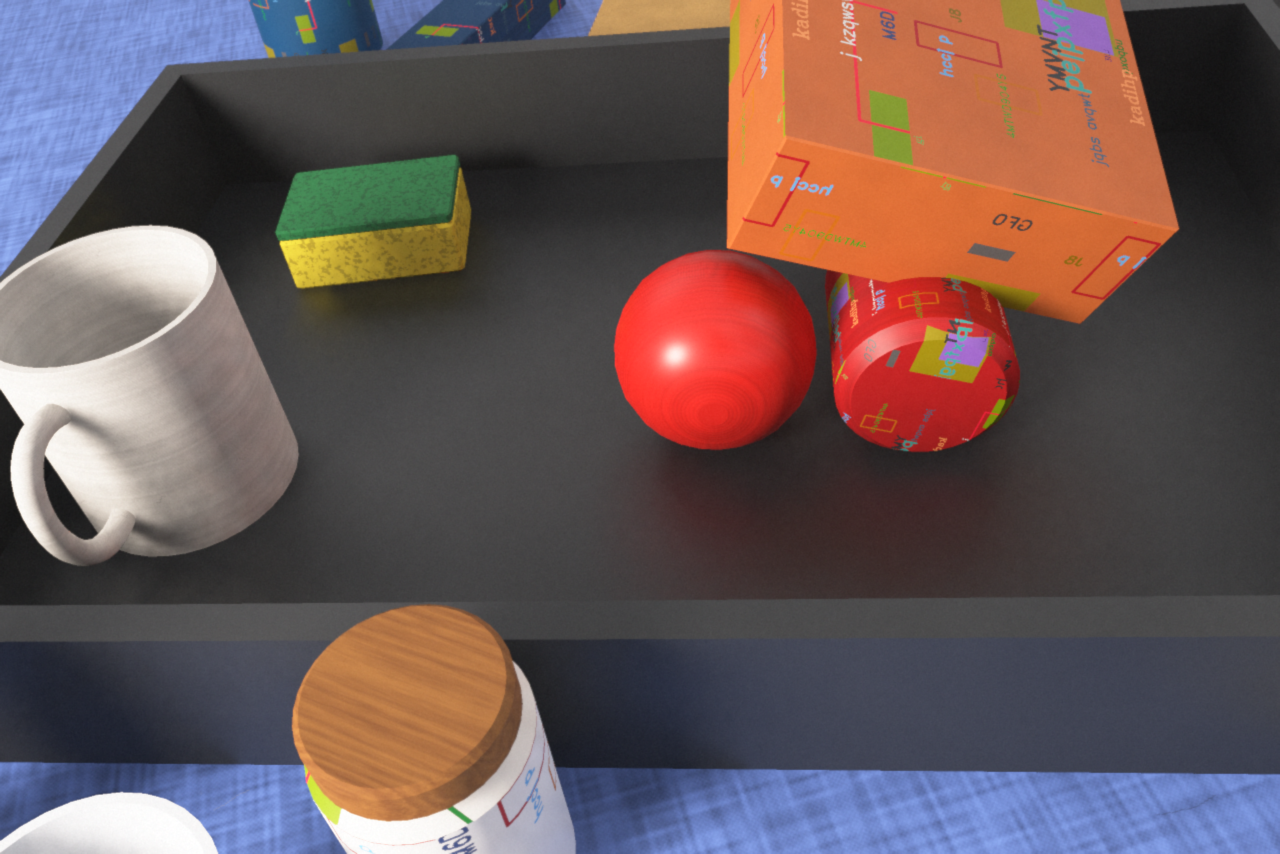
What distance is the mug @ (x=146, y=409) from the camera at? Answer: 16.4 inches
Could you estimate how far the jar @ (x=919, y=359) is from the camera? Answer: 16.6 inches
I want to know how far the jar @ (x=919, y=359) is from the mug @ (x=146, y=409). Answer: 11.4 inches
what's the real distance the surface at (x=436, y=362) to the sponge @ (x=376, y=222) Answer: 3.4 inches
